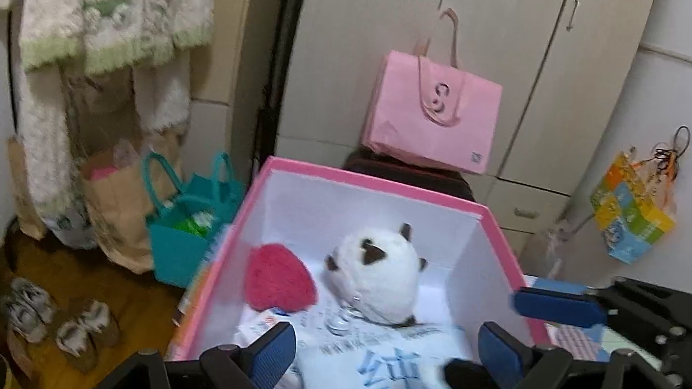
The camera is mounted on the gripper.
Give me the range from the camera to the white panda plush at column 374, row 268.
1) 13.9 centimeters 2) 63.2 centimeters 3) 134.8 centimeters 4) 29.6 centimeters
4) 29.6 centimeters
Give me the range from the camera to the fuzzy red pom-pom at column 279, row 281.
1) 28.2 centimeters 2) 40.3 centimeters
1) 28.2 centimeters
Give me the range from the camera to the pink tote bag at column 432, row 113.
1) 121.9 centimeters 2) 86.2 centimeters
2) 86.2 centimeters
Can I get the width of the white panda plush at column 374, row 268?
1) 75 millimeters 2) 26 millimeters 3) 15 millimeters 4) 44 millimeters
1) 75 millimeters
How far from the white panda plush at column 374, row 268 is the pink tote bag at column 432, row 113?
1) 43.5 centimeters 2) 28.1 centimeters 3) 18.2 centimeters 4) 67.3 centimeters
4) 67.3 centimeters
